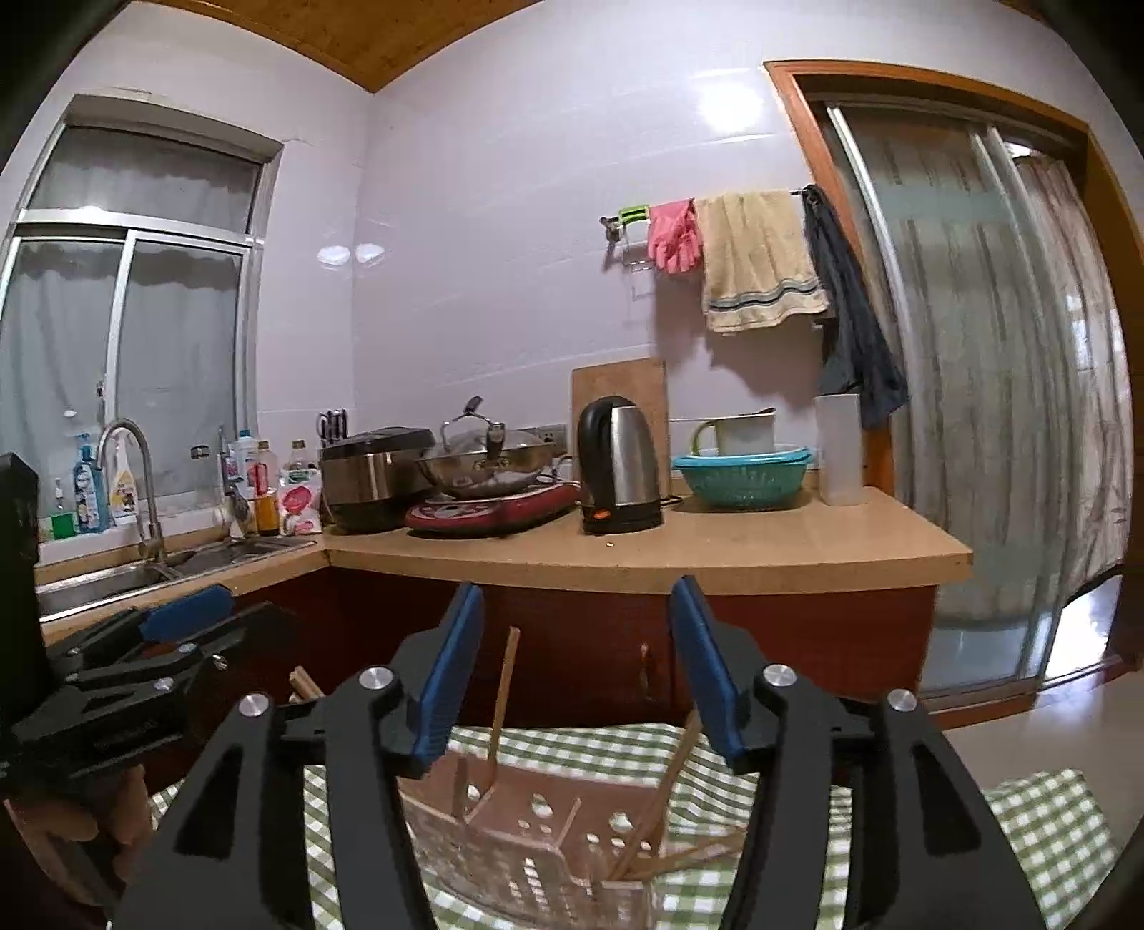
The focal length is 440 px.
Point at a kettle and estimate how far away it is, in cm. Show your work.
Pixel: (613, 437)
Edge pixels: (580, 468), (656, 460)
Size in the image = sqrt((656 - 580)^2 + (468 - 460)^2) = 76 px
Actual size ≈ 13.6 cm
Depth = focal length * actual size / size in the image = 440 * 13.6 / 76 = 78.7 cm
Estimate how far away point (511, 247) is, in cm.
120.6
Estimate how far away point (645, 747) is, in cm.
46.1
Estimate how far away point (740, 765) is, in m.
0.063
